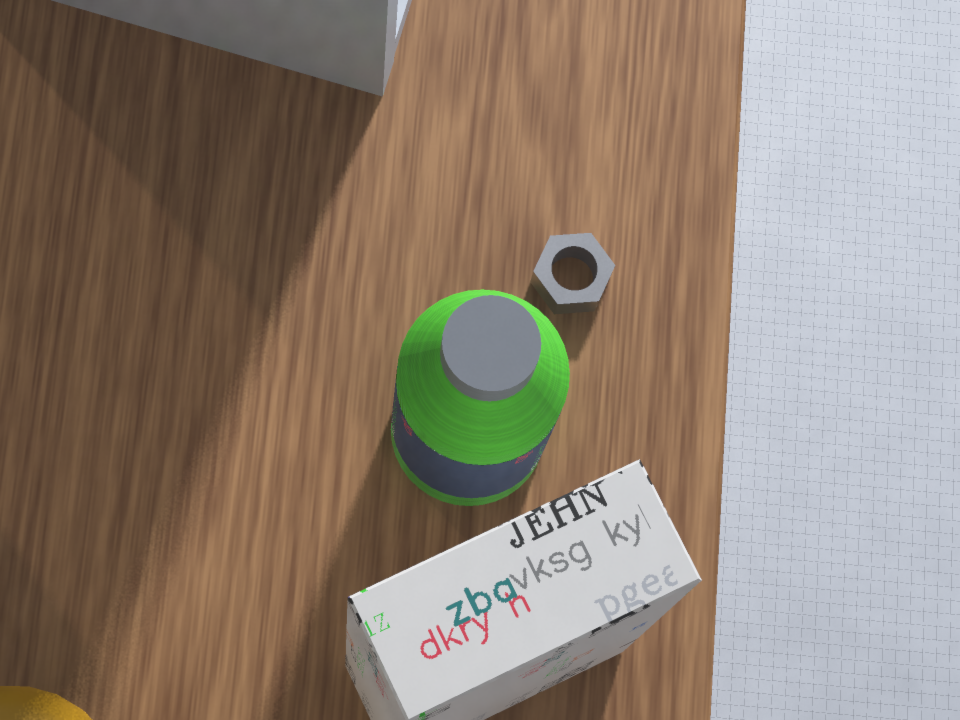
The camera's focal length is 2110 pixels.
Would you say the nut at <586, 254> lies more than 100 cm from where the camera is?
no

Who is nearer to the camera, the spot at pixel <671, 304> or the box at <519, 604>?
box at <519, 604>

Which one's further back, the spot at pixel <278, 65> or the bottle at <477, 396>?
spot at pixel <278, 65>

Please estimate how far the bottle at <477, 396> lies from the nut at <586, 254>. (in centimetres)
13.6

